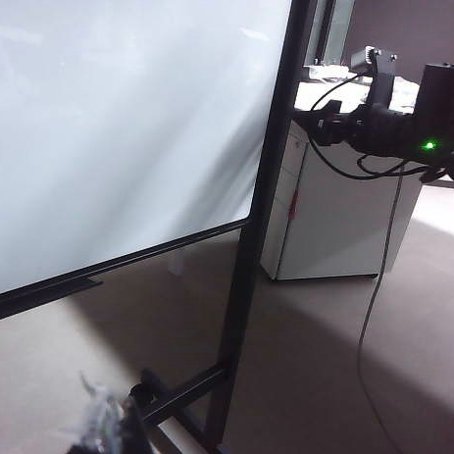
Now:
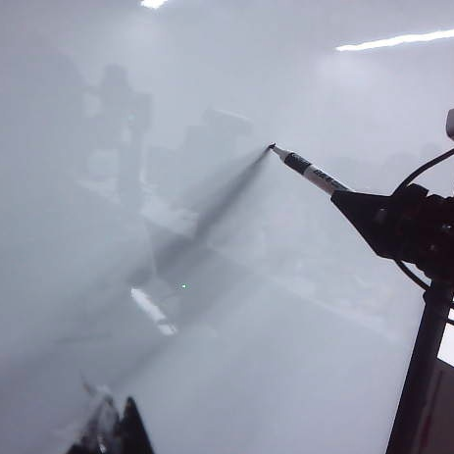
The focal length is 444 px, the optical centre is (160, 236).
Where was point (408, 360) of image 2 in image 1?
[279, 49]
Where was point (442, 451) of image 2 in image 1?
[307, 223]
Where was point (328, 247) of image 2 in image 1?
out of view
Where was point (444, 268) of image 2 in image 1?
out of view
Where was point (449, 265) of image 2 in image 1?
out of view
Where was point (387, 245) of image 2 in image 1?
out of view
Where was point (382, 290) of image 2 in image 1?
out of view
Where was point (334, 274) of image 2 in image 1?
out of view
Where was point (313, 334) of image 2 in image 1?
out of view
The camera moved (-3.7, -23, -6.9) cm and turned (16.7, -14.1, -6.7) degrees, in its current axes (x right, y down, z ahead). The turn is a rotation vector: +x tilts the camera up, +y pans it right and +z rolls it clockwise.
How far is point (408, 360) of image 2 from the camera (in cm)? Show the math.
In image 1: (279, 49)
Lens distortion: small
With the camera's turn undone = (279, 49) rotated by (-16.7, 14.1, 6.7) degrees = (408, 199)
Disparity in y = 199 − 360 = -161 px
Pixels from centre = 199 − 236 = -37 px
Depth = (focal length × move down − pixels from centre × move ahead) / disparity = (444 × (-23) − (-37) × (-6.9)) / (-161) = (-10212 − 255.3) / (-161) = -10467.3 / (-161) = 65.0 cm
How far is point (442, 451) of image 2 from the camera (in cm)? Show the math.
In image 1: (307, 223)
Lens distortion: small
With the camera's turn undone = (307, 223) rotated by (-16.7, 14.1, 6.7) degrees = (445, 390)
Disparity in y = 390 − 451 = -61 px
Pixels from centre = 390 − 236 = 154 px
Depth = (focal length × move down − pixels from centre × move ahead) / disparity = (444 × (-23) − 154 × (-6.9)) / (-61) = (-10212 − (-1062.6)) / (-61) = -9149.4 / (-61) = 150.0 cm
